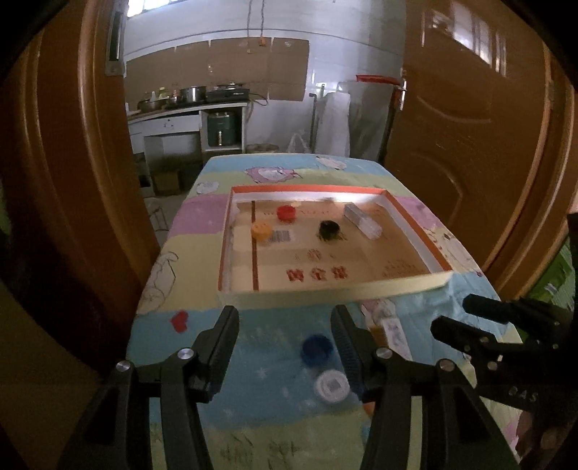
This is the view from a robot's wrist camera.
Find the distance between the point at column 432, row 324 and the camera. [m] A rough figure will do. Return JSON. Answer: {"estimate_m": 0.13}
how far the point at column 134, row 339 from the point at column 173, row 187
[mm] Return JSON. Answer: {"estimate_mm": 1777}
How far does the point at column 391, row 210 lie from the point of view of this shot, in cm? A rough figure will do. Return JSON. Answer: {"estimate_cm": 38}
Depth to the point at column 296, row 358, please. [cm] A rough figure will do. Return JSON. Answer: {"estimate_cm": 19}
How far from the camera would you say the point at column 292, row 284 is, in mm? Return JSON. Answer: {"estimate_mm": 252}
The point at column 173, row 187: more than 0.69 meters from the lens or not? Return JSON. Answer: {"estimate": true}
